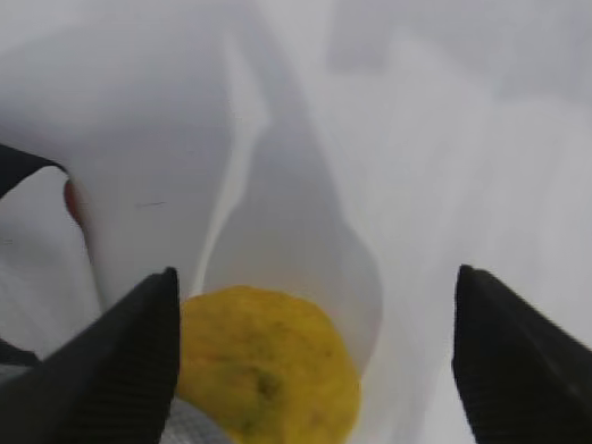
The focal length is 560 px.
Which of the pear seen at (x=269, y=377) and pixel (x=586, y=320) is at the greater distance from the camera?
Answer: pixel (x=586, y=320)
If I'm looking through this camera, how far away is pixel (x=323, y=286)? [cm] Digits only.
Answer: 24.0
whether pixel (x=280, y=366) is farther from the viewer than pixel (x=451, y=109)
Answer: No.
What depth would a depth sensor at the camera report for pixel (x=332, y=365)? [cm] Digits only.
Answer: 19.7
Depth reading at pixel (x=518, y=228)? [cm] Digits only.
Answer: 21.5
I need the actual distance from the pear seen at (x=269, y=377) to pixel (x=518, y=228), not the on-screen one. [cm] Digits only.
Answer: 11.1
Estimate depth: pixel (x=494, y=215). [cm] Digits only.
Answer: 21.8
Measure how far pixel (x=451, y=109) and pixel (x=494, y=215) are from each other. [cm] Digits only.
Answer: 4.7
